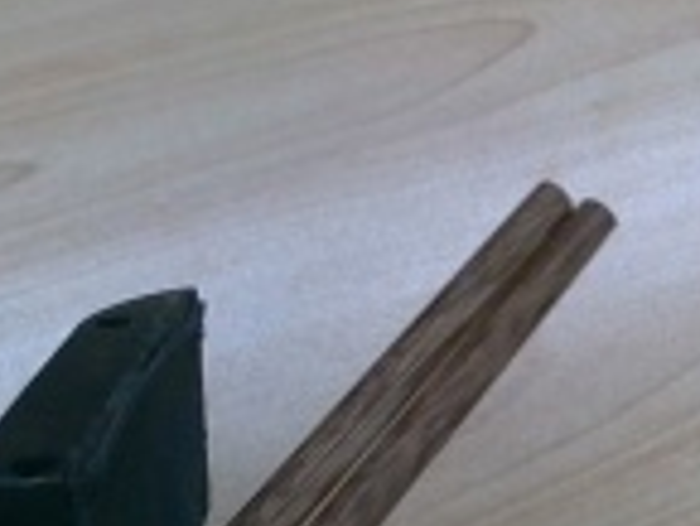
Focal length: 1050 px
<question>I need to know: is point 31,272 nearer the camera than point 84,480 is? Write 1 for yes and 0 for no.</question>
<answer>0</answer>
<question>How far back from the lens is point 55,79? Answer in a sentence.</question>
<answer>The camera sees point 55,79 at a depth of 0.196 m.</answer>
<question>what depth is point 412,277 at
Answer in a sentence.</question>
<answer>Along the camera's viewing axis, point 412,277 is 0.186 m out.</answer>
<question>Depth estimate for point 219,180, please. Answer in a sentence.</question>
<answer>In camera coordinates, point 219,180 has a depth of 0.191 m.</answer>
<question>What's the distance to point 533,113 from the camera position? Answer in a sentence.</question>
<answer>Point 533,113 has a depth from the camera of 0.201 m.</answer>
<question>Please verify whether the lens is less than 0.4 m from point 383,205. Write 1 for yes and 0 for no.</question>
<answer>1</answer>
